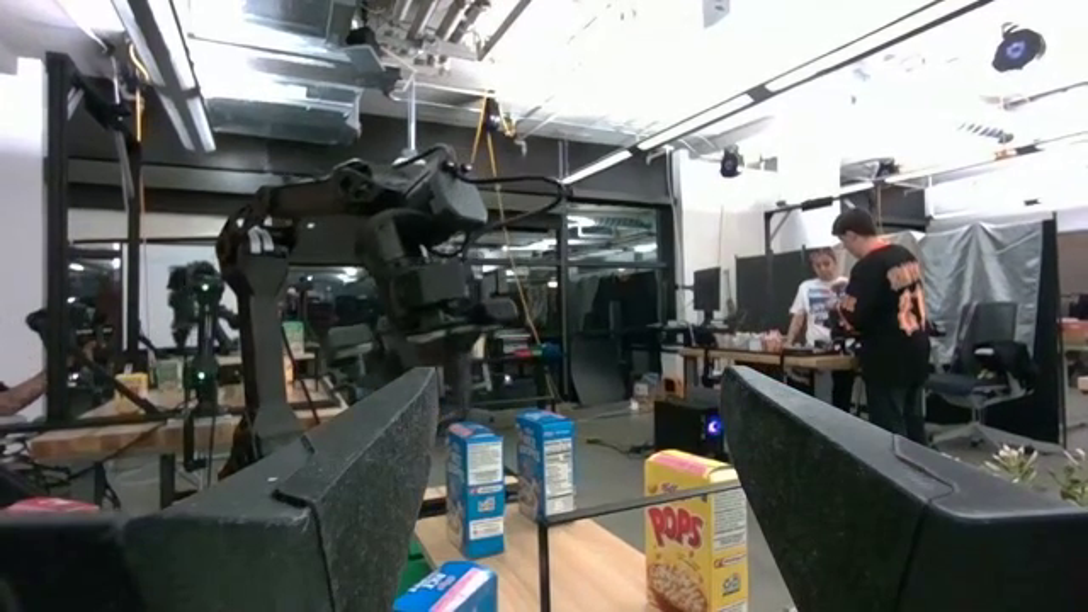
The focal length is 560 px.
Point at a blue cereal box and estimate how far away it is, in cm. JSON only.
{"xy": [473, 478], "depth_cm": 60.1}
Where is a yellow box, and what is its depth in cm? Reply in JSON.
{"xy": [697, 527], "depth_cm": 43.1}
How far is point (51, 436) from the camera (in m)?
1.566
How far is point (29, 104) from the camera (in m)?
3.197
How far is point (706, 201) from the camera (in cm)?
496.1
